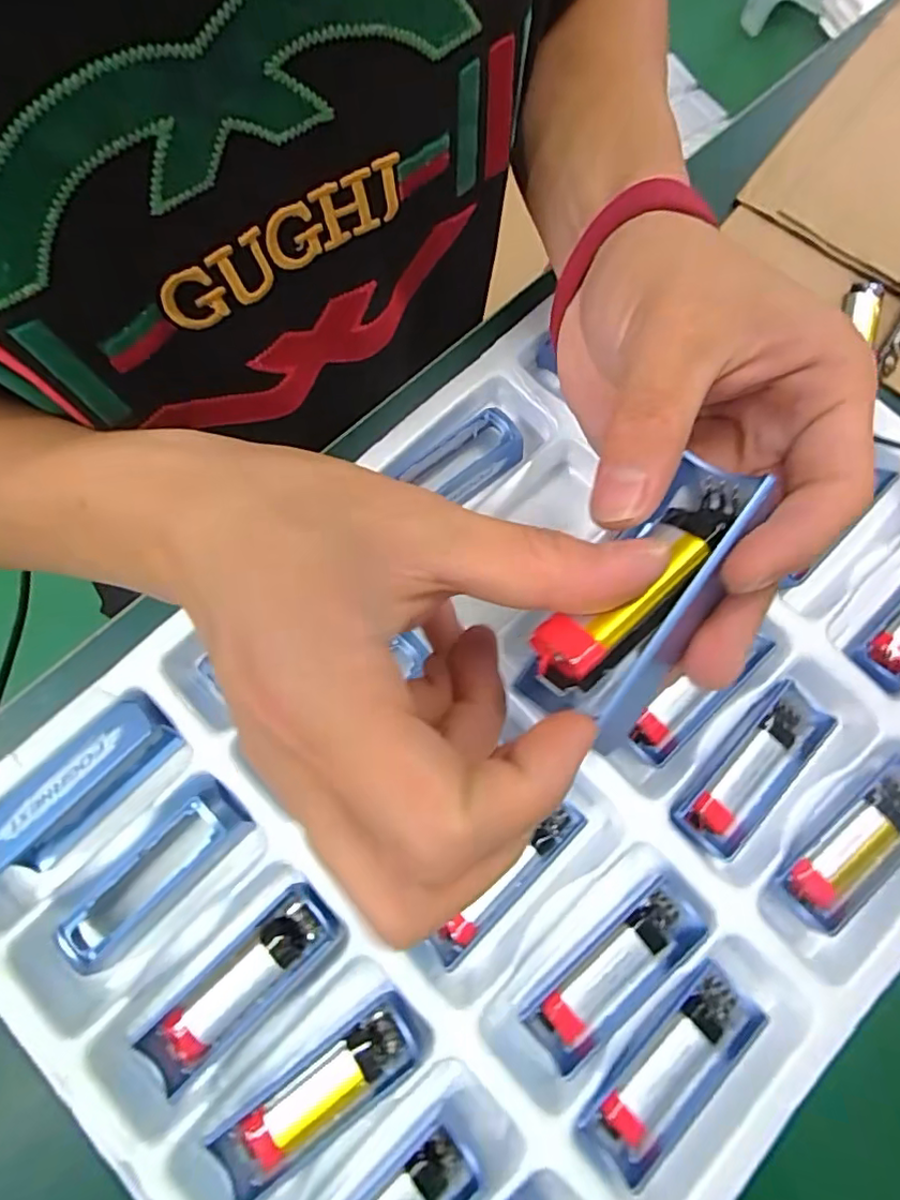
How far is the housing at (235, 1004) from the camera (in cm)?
23.7
